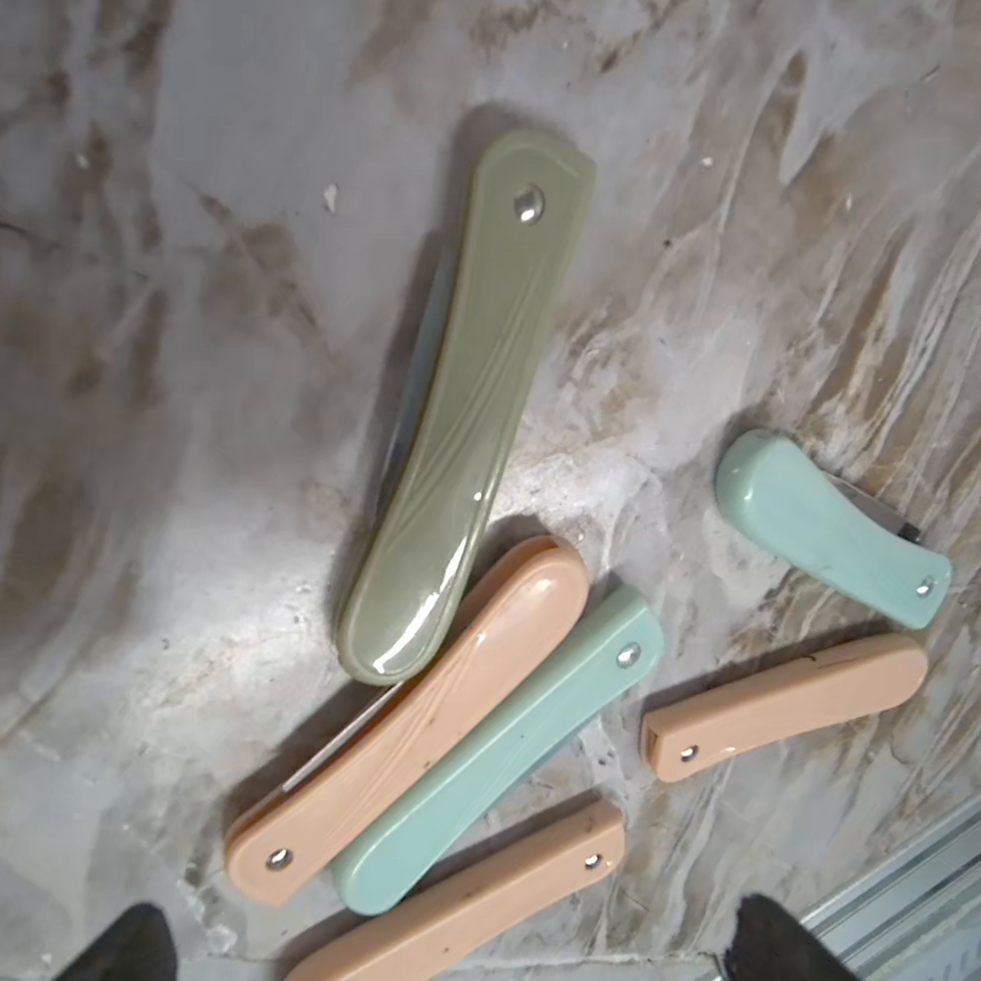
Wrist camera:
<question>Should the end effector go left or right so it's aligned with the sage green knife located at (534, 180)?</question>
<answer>Right.</answer>
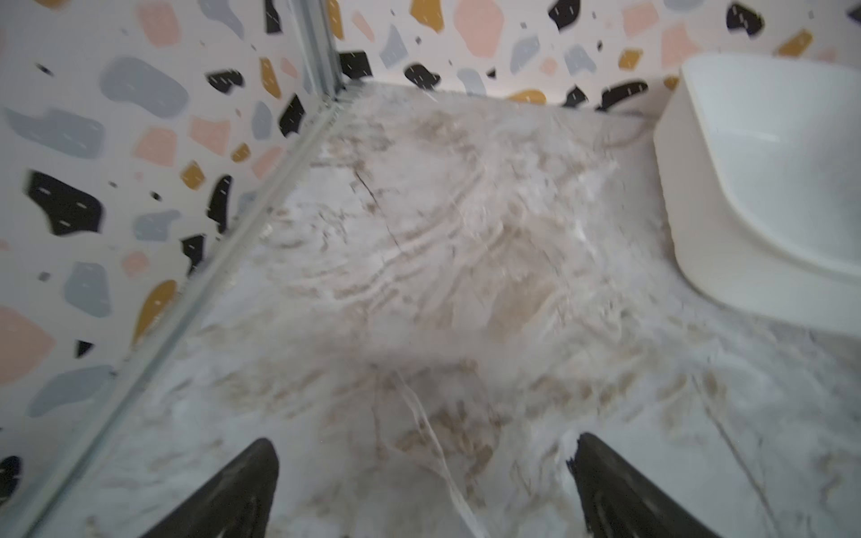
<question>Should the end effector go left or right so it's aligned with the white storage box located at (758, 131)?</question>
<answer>Right.</answer>
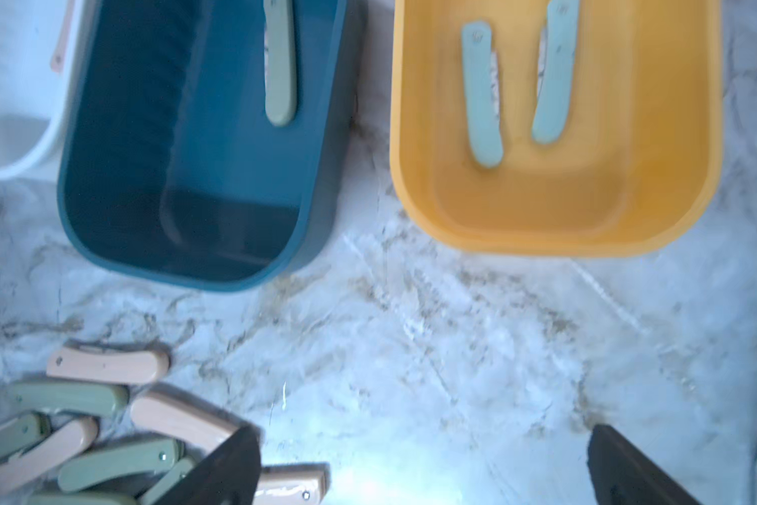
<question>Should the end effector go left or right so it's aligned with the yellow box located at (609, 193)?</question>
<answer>Right.</answer>
